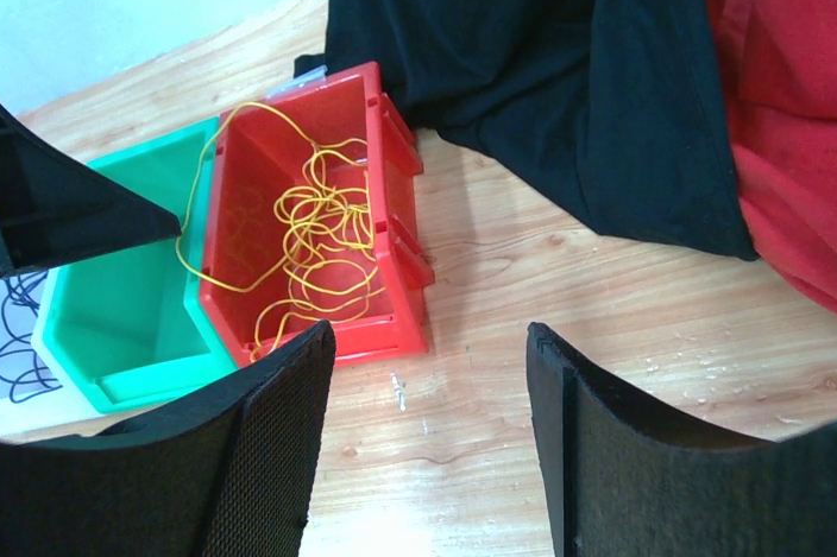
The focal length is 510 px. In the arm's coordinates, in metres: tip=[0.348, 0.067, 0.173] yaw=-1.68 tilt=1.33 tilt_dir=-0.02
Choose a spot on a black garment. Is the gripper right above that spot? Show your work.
Black garment: at (559, 76)
Spot straight below the gripper: (532, 420)
Error right in the image ≈ 0.038 m
Error up in the image ≈ 0.224 m
Image right, in the arm's axes = (cos(yaw), sin(yaw)) = (cos(-1.68), sin(-1.68)) = (-0.109, -0.994)
Image up, in the arm's axes = (-sin(yaw), cos(yaw)) = (0.994, -0.109)
Move = error right × image right + error up × image up = 0.038 × (-0.109, -0.994) + 0.224 × (0.994, -0.109) = (0.219, -0.062) m
Target = tip + move = (0.348, 0.067) + (0.219, -0.062) = (0.567, 0.005) m
Length of the move = √(0.219² + (-0.062)²) = 0.228 m
Lined up (within 0.02 m)? 0.228 ≥ 0.02, so no
